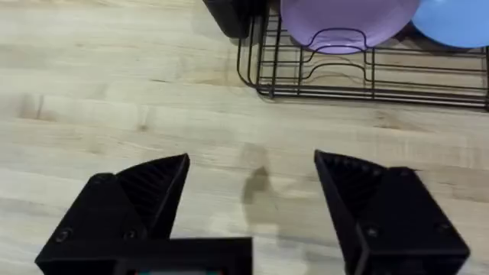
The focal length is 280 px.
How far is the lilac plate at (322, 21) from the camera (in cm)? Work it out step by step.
Physical size ≈ 16.3 cm
Edge pixels: (285, 27), (403, 27)
Size in pixels = 403 − 285 = 118 px
Distance from the camera = focal length × physical size / size in pixels = 280 × 16.3 / 118 = 38.7 cm
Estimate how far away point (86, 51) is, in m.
0.510
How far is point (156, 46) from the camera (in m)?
0.494
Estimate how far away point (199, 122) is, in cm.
45.6
